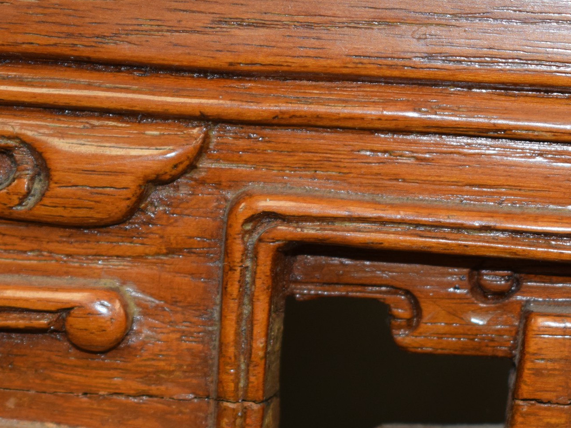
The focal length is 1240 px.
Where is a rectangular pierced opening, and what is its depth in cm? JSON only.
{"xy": [368, 386], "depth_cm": 31.0}
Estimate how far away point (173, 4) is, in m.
0.206
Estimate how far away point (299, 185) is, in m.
0.210
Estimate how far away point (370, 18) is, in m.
0.205
